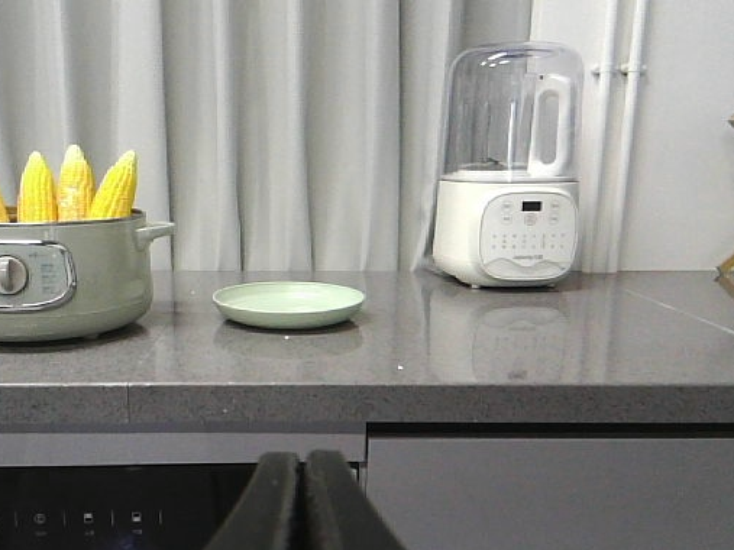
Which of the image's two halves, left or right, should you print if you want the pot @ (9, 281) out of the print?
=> Right
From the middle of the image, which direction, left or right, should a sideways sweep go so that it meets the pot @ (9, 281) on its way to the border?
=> Left
